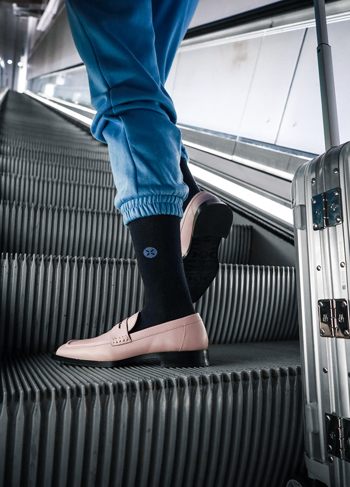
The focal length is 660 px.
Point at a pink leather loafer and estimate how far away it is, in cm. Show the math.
Position in the image: (141, 345)
Opposite edges: (51, 355), (207, 339)
Apparent span = √((207 − 51)² + (355 − 339)²) = 157 px
True span ≈ 27.7 cm
Depth = focal length × true span / apparent span = 660 × 27.7 / 157 = 116.4 cm
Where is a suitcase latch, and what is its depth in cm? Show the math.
Position in the image: (326, 209)
Opposite edges: (320, 229), (334, 187)
Apparent span = √((334 − 320)² + (229 − 187)²) = 44 px
True span ≈ 6.7 cm
Depth = focal length × true span / apparent span = 660 × 6.7 / 44 = 100.5 cm
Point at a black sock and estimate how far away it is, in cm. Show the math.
Position in the image: (160, 269)
Opposite edges: (155, 215), (166, 321)
Apparent span = √((166 − 155)² + (321 − 215)²) = 107 px
True span ≈ 18.5 cm
Depth = focal length × true span / apparent span = 660 × 18.5 / 107 = 114.1 cm
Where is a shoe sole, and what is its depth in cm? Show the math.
Position in the image: (139, 359)
Opposite edges: (54, 359), (208, 357)
Apparent span = √((208 − 54)² + (359 − 357)²) = 154 px
True span ≈ 27.3 cm
Depth = focal length × true span / apparent span = 660 × 27.3 / 154 = 117.0 cm
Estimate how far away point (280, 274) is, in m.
1.563
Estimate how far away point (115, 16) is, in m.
1.144
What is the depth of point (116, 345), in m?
1.180
